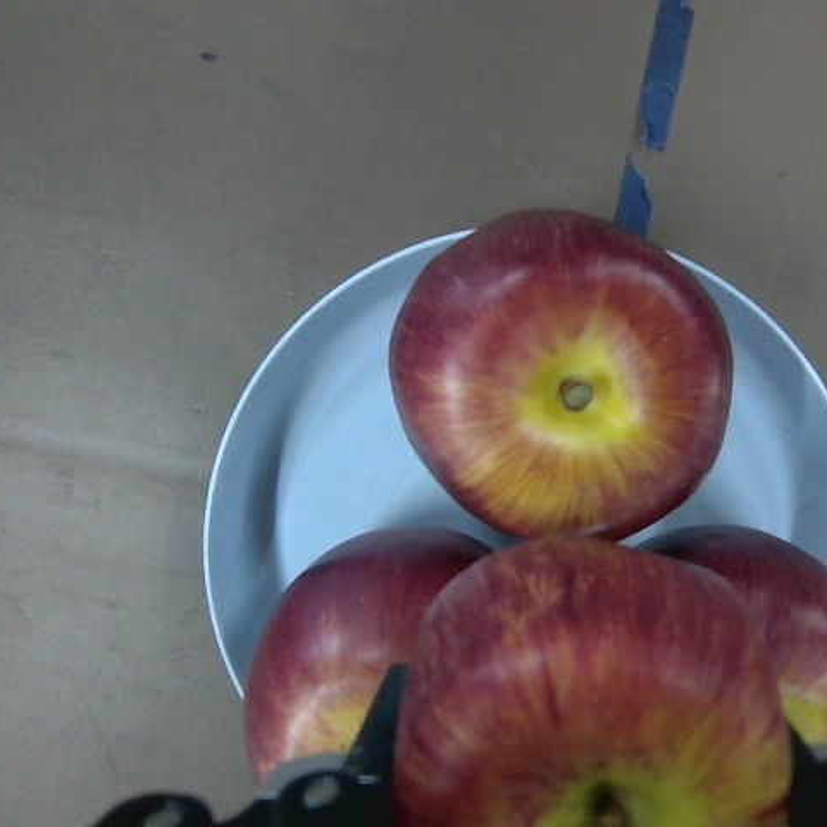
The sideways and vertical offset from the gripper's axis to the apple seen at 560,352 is 0.001 m to the left and 0.070 m up.
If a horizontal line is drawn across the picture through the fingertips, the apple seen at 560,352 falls above it.
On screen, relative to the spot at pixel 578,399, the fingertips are lower.
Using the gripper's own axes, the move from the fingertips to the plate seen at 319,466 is 0.068 m to the left, 0.035 m up and 0.080 m forward.
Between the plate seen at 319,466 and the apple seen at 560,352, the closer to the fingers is the apple.
